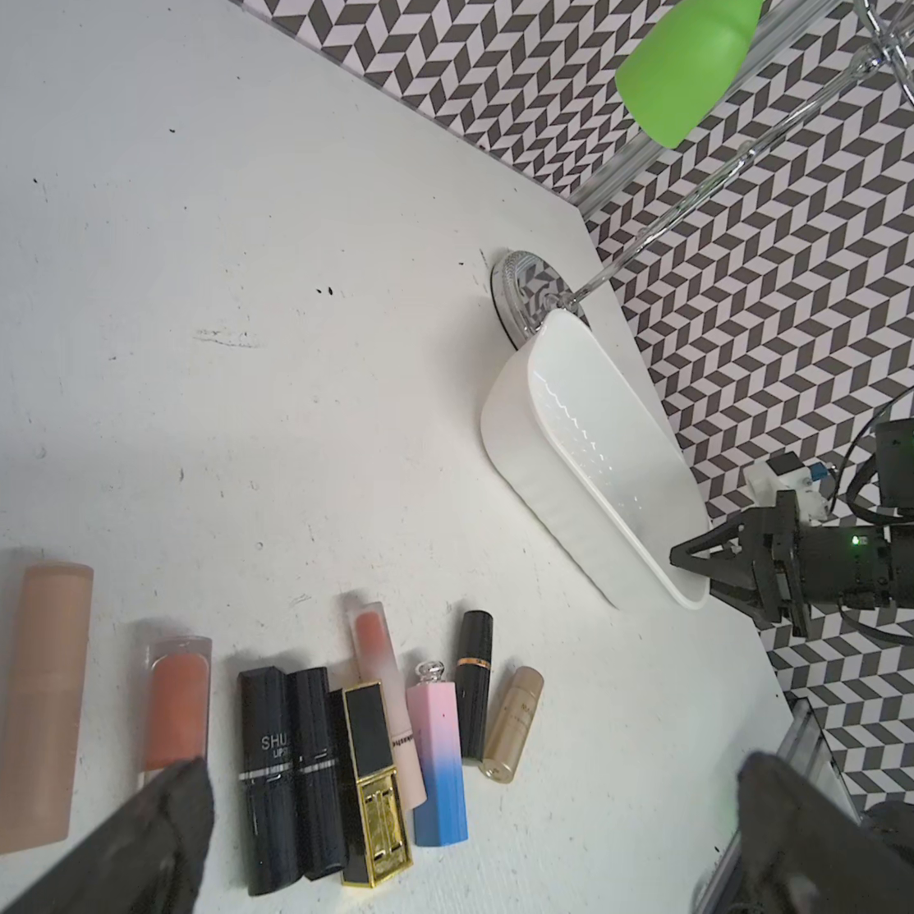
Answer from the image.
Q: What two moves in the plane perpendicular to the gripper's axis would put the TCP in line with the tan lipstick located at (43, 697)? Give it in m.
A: left by 0.138 / down by 0.064
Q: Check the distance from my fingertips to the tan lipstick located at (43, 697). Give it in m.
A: 0.167
